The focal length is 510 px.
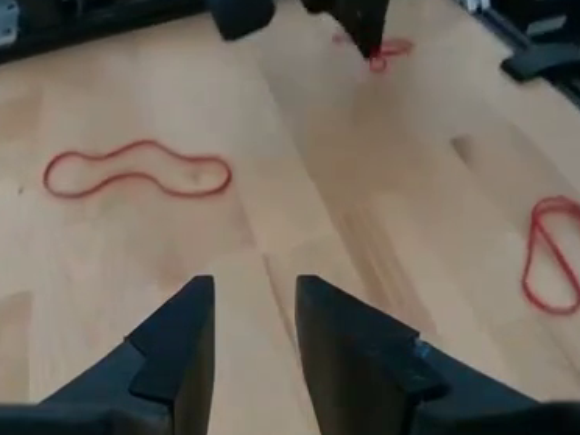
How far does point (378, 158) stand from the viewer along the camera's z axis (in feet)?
1.13

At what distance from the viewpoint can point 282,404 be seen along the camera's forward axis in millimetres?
241

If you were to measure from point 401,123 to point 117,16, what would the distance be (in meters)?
0.29

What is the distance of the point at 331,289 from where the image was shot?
0.10 metres

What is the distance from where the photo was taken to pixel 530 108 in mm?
369

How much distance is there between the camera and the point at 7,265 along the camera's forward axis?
0.979ft

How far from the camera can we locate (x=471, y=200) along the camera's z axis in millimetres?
318

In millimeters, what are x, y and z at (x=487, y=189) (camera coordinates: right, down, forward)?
(116, -17, 323)

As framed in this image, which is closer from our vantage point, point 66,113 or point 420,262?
point 420,262

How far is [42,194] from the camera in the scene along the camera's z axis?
0.34 meters

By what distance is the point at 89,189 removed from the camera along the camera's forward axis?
340 millimetres

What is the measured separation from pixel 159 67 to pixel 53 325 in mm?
252

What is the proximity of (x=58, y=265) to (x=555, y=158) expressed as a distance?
315mm

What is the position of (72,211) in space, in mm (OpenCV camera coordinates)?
(-148, -4, 327)

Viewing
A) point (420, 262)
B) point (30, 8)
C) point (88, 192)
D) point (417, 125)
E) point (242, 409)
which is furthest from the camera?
point (30, 8)

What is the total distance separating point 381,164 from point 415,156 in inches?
0.91

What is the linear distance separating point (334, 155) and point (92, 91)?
0.22 meters

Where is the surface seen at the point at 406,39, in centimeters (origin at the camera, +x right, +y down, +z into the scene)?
(9.3, -14.6, 43.3)

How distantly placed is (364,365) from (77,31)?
1.583ft

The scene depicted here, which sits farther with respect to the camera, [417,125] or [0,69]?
[0,69]

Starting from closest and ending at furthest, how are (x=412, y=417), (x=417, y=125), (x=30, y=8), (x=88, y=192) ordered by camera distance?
(x=412, y=417)
(x=88, y=192)
(x=417, y=125)
(x=30, y=8)

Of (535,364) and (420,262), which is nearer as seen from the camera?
(535,364)

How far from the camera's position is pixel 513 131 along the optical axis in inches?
13.96
